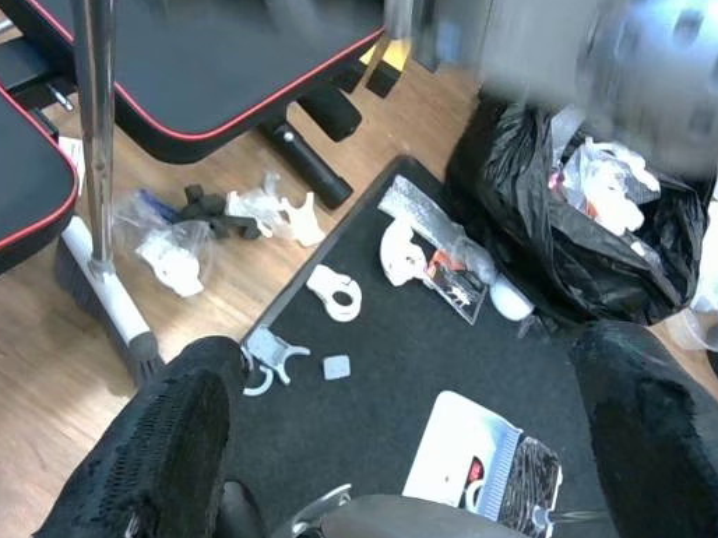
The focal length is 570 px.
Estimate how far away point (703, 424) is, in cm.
7.1
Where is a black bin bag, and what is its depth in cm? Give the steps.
Pixel: (579, 273)
Edge pixels: (447, 175), (698, 275)
Span in pixels = sqrt((698 - 447)^2 + (275 - 175)^2) = 270 px
Actual span ≈ 47.8 cm
Distance from the camera = focal length * actual span / span in pixels = 570 * 47.8 / 270 = 100.9 cm
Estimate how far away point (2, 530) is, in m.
0.585
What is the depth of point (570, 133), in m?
1.034
